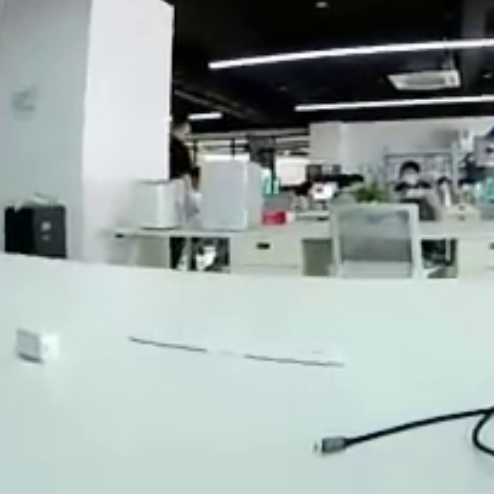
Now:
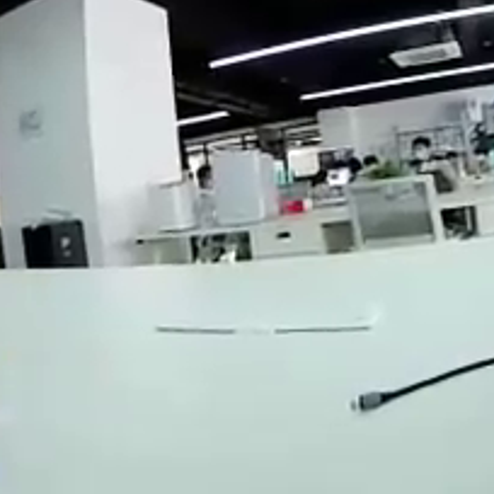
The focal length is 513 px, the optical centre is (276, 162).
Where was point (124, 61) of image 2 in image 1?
[125, 52]
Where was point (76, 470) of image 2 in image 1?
[53, 483]
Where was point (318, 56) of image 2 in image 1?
[317, 69]
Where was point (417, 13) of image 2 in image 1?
[421, 38]
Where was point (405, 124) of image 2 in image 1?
[396, 146]
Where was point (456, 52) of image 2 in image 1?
[455, 80]
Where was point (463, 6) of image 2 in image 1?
[467, 36]
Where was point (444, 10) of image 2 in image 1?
[448, 39]
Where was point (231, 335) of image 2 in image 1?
[205, 356]
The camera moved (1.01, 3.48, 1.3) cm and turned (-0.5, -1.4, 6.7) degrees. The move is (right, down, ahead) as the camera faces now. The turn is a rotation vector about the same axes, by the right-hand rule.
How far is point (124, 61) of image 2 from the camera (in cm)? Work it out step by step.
Match in image 1: (125, 52)
Lens distortion: too large to triangulate
Depth by eye ≈ 360.5 cm
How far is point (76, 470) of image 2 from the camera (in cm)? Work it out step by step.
Match in image 1: (53, 483)
Lens distortion: too large to triangulate
Depth by eye ≈ 27.3 cm
